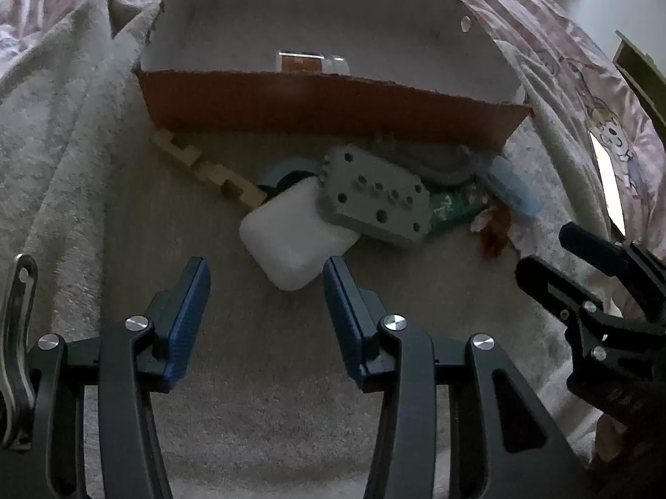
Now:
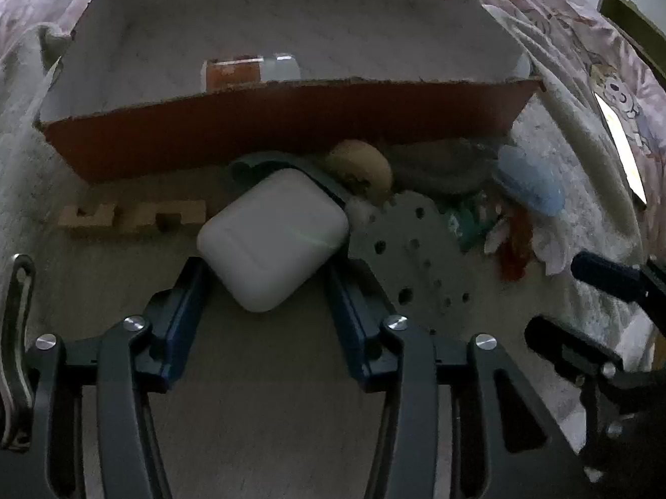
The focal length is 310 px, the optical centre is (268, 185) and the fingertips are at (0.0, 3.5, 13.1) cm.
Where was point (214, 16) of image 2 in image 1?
[270, 14]
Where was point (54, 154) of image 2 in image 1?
[131, 102]
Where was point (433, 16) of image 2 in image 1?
[453, 45]
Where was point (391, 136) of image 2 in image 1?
[408, 133]
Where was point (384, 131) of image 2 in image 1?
[403, 128]
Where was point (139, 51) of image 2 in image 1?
[205, 33]
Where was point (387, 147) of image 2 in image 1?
[404, 141]
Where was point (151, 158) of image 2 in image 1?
[226, 119]
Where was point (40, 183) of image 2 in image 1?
[115, 123]
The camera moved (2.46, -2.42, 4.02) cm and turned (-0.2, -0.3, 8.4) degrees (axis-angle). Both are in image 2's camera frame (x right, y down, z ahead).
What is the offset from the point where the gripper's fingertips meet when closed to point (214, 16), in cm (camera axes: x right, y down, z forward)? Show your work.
Match in image 1: (270, 14)
Lens distortion: too large to triangulate
Estimated depth ≈ 22.4 cm
Right of the camera ≈ -4.4 cm
Down from the camera ≈ -13.9 cm
From the fingertips = (right, down, depth) - fingertips = (-4.4, -13.9, 22.4) - (0.0, 3.5, 13.1) = (-4.4, -17.4, 9.3) cm
Between the fingers? no
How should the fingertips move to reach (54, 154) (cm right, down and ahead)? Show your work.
Match in image 1: (131, 102)
Lens distortion: too large to triangulate
Estimated depth ≈ 15.3 cm
Right of the camera ≈ -12.9 cm
Down from the camera ≈ -1.9 cm
From the fingertips = (right, down, depth) - fingertips = (-12.9, -1.9, 15.3) - (0.0, 3.5, 13.1) = (-12.9, -5.4, 2.2) cm
Between the fingers? no
